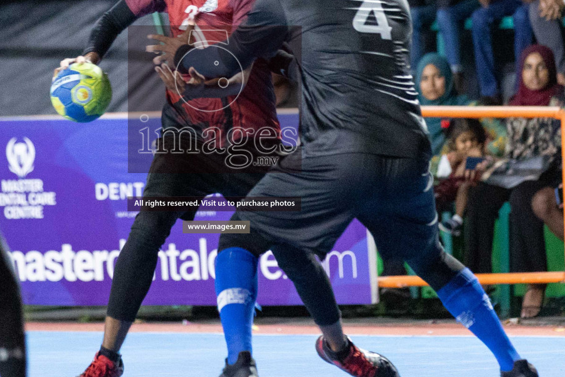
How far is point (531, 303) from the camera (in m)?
16.839
